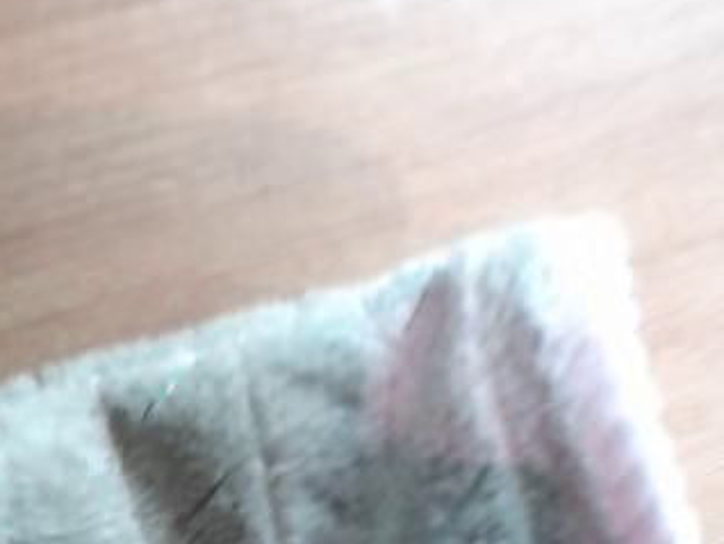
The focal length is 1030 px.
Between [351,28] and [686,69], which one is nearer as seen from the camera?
[351,28]

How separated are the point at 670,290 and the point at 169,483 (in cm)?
11.7

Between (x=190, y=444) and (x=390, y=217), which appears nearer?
(x=190, y=444)

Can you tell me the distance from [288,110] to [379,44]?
0.082ft

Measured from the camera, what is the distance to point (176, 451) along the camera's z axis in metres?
0.147

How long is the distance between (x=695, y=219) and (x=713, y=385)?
0.117 feet

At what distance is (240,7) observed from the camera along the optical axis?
0.195 metres

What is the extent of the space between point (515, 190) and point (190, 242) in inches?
2.65

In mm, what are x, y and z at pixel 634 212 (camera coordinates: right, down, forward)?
(56, -12, 216)

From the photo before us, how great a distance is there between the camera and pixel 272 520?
0.148m

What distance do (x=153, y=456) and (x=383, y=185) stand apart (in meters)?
0.073

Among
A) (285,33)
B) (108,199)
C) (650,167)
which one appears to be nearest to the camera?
(108,199)

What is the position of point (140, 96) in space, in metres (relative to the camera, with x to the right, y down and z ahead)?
(-0.039, -0.030, 0.182)

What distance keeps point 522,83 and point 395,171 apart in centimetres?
3.7

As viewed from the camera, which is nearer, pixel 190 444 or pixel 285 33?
pixel 190 444

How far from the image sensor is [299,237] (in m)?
0.185

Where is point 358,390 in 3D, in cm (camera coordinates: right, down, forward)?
(-0.1, 1.8, 15.9)

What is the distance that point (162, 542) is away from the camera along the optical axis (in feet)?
0.471

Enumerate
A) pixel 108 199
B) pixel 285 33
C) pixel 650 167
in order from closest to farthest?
pixel 108 199
pixel 285 33
pixel 650 167

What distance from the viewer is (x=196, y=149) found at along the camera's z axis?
0.183m

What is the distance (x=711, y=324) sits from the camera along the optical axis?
215mm

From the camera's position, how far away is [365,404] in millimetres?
158

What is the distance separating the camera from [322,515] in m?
0.150
